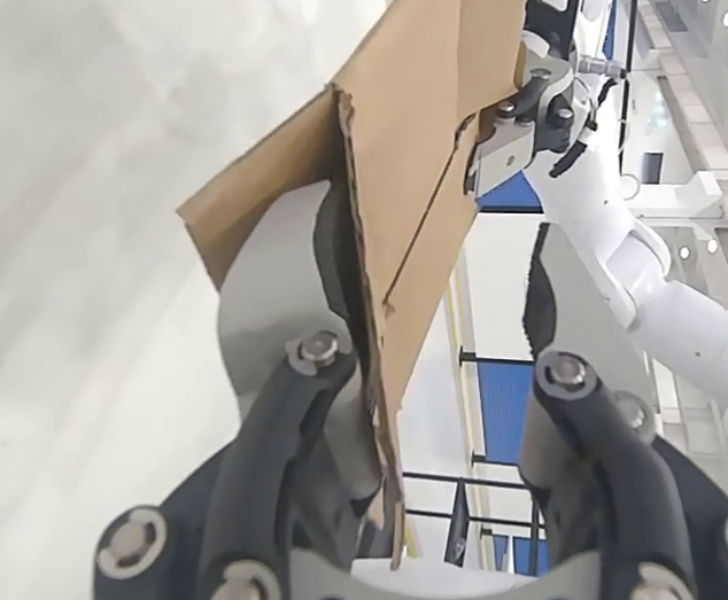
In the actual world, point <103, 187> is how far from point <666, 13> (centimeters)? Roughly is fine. 807
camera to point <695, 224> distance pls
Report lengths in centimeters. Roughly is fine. 594
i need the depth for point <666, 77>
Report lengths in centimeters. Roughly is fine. 597
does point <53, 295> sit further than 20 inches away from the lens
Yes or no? No
